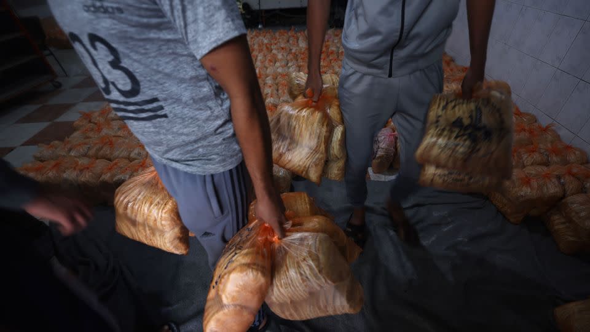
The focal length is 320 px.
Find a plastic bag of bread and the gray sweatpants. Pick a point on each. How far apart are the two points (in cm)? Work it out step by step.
Plastic bag of bread: at (311, 279), depth ≈ 90.5 cm
Gray sweatpants: at (375, 115), depth ≈ 133.3 cm
Gap across the image ≈ 60.5 cm
Depth gap = 133.3 - 90.5 = 42.8 cm
Distance = sqrt(gap across the image^2 + depth gap^2) = sqrt(60.5^2 + 42.8^2) = 74.1 cm
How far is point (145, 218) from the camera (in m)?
1.26
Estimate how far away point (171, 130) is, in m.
0.85
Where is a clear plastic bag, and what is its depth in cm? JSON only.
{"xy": [471, 131], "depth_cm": 114.5}
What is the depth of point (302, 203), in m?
1.22
